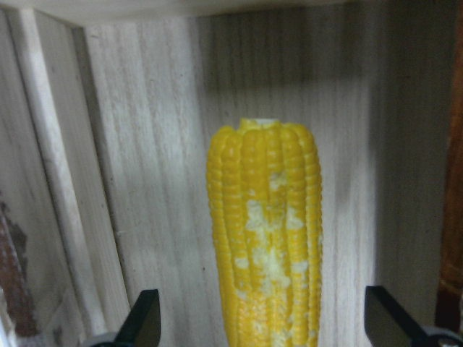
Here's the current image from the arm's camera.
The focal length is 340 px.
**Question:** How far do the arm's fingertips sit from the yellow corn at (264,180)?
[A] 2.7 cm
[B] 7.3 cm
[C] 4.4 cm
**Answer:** B

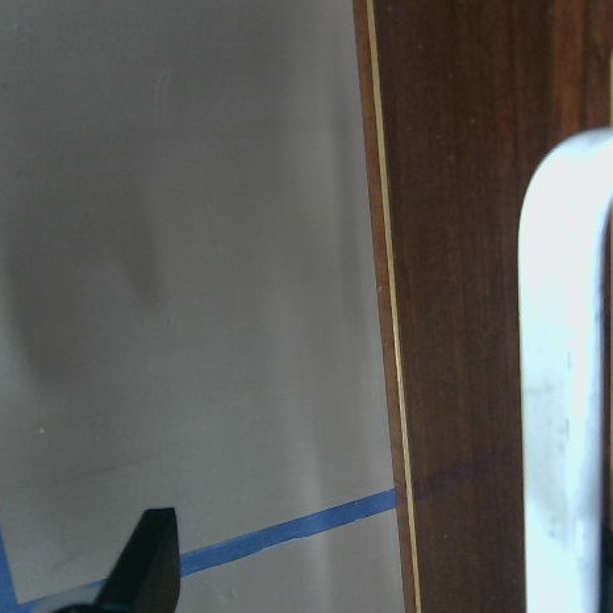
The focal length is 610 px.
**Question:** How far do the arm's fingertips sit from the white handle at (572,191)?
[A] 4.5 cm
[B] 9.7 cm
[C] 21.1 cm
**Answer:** B

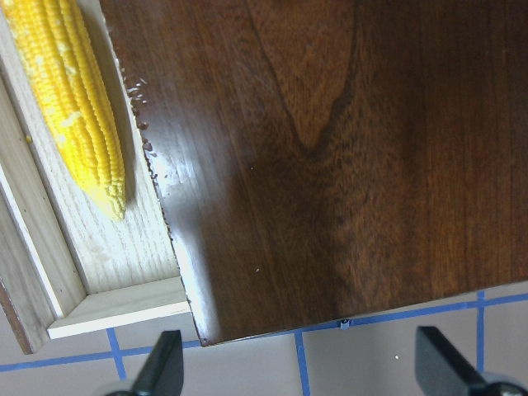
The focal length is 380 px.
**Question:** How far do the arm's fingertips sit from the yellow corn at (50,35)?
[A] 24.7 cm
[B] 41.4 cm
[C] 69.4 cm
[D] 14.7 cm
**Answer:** A

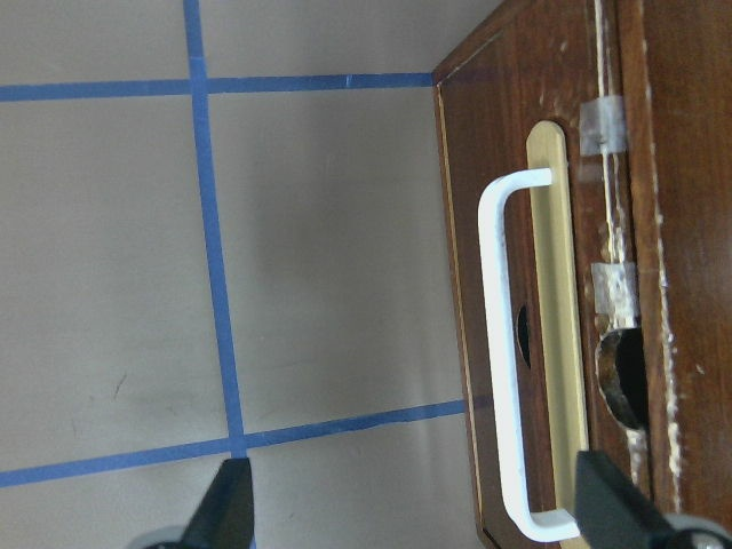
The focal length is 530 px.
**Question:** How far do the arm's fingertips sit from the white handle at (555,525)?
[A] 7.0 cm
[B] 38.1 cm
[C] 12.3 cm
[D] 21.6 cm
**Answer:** C

